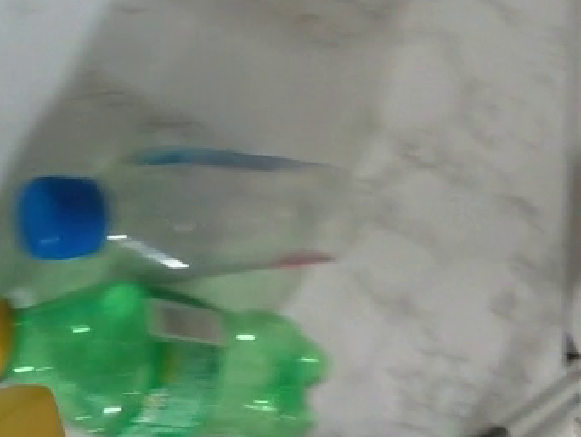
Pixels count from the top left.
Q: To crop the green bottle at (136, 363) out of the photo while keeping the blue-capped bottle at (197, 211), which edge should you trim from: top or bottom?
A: bottom
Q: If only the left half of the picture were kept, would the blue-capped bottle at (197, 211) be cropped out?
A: no
